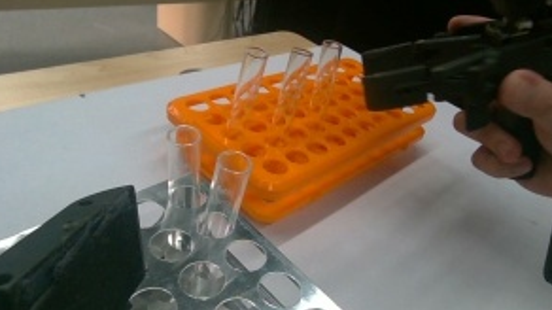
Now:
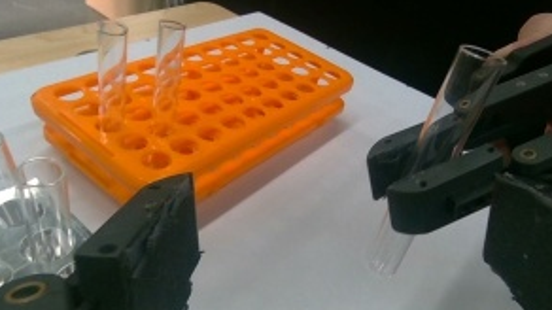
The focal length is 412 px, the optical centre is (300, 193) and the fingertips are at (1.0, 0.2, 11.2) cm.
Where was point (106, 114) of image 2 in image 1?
[231, 124]
